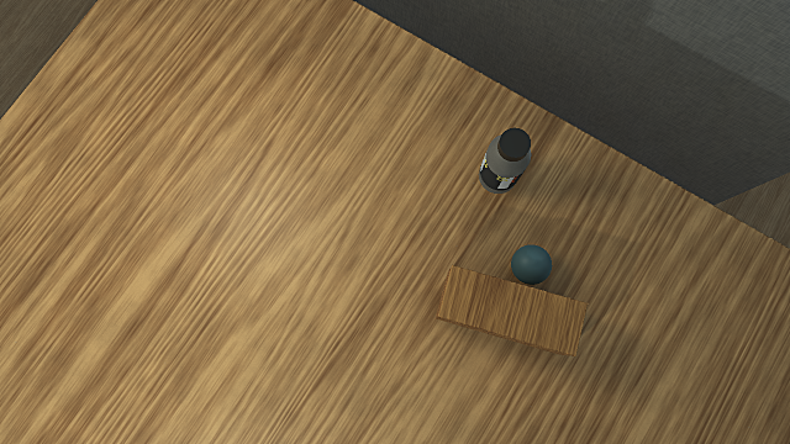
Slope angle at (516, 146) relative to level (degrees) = 0 deg
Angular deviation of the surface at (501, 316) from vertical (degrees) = 90 deg
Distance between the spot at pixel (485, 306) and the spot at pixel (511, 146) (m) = 0.157 m
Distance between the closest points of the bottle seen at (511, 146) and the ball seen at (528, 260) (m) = 0.066 m
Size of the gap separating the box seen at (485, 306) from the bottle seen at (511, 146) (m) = 0.102 m
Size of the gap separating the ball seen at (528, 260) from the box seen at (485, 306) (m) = 0.009 m
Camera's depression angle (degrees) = 78 deg
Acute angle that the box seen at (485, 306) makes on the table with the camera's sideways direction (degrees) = 16 deg
